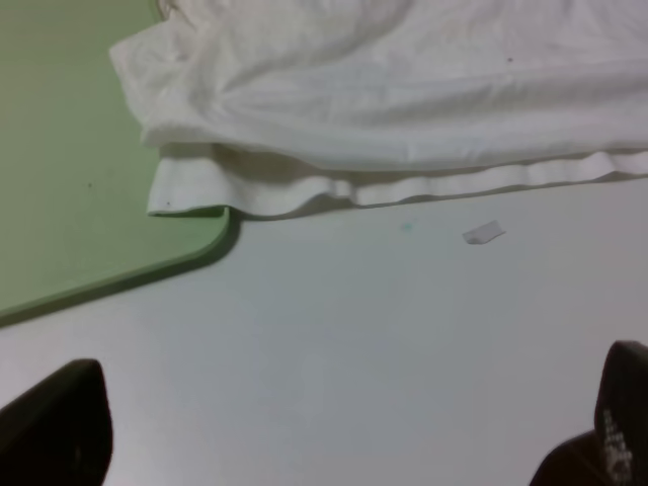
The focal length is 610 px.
You point straight at the cloth at [349, 88] after moving 0.015 m right and 0.003 m up.
Moving straight along its axis, the tool tip reaches the level of the cloth at [349, 88] after 0.372 m.
The pale green tray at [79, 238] lies ahead of the gripper tips, along the gripper axis, by 0.260 m.
With respect to the gripper tips, the lateral displacement of the pale green tray is 0.159 m left.
